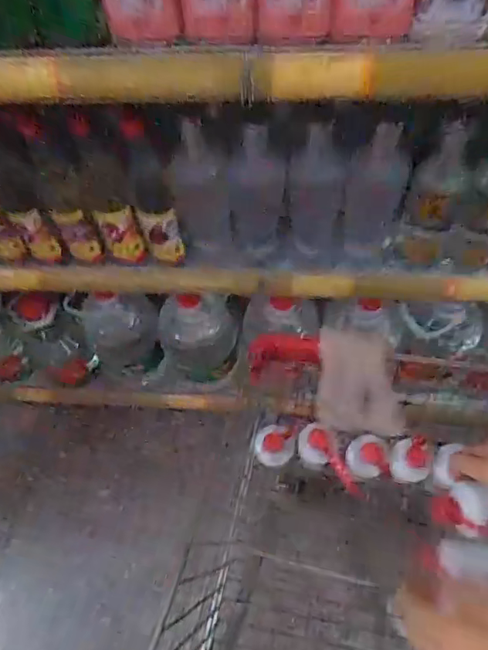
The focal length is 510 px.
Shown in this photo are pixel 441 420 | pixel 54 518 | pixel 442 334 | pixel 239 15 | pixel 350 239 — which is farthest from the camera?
pixel 54 518

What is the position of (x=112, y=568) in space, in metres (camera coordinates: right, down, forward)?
(-0.292, 0.540, 1.123)

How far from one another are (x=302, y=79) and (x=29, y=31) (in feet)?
0.807

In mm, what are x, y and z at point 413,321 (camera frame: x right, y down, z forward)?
(297, -6, 887)

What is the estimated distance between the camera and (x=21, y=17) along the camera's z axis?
43.6 cm

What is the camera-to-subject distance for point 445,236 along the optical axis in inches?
28.35

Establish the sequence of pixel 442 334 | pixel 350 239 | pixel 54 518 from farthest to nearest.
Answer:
pixel 54 518 > pixel 442 334 > pixel 350 239

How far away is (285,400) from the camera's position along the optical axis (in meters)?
0.682

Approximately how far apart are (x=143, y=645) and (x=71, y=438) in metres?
0.462

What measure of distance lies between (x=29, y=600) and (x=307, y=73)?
3.816 feet

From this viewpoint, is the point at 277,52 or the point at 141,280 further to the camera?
the point at 141,280

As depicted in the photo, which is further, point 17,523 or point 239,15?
point 17,523

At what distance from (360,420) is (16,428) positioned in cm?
84.9

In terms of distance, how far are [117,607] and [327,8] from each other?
1150 mm

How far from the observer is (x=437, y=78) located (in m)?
0.468

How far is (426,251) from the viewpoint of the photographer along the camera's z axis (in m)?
0.746

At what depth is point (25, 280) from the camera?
80.5cm

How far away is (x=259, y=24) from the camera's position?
1.436ft

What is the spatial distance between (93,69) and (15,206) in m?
0.290

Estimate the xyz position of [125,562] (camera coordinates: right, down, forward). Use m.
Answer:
(-0.263, 0.528, 1.127)

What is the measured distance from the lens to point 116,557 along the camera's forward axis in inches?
44.39

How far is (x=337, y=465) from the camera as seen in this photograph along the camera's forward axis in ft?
2.168

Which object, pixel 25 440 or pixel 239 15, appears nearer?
pixel 239 15
